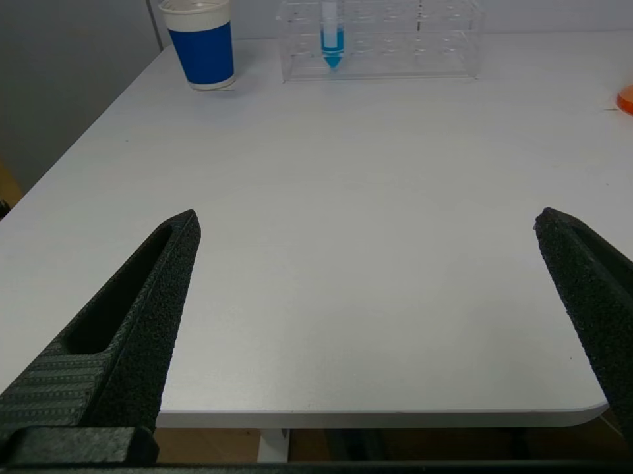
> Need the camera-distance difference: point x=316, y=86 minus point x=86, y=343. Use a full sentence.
Point x=316, y=86 sits deeper in the scene than point x=86, y=343, by 450 mm.
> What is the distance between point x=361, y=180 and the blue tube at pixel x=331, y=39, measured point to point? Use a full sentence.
In the real scene, point x=361, y=180 and the blue tube at pixel x=331, y=39 are separated by 243 mm, point to point.
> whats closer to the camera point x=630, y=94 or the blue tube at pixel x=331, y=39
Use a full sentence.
Looking at point x=630, y=94 and the blue tube at pixel x=331, y=39, what sits nearer the lens is point x=630, y=94.
